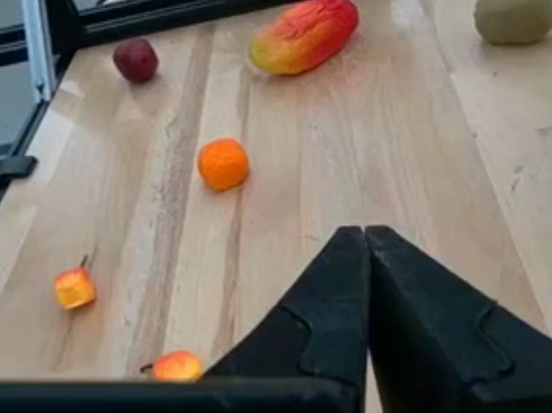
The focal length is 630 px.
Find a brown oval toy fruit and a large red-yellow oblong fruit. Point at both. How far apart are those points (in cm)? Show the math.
Brown oval toy fruit: at (515, 10), depth ~ 55.9 cm
Large red-yellow oblong fruit: at (307, 36), depth ~ 60.6 cm
Offset across the image ~ 18.6 cm
Depth offset = 60.6 - 55.9 = 4.7 cm
Distance = sqrt(offset across the image**2 + depth offset**2) = sqrt(18.6**2 + 4.7**2) = 19.2 cm
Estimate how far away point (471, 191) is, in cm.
45.0
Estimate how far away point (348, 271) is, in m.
0.09
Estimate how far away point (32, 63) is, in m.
0.71
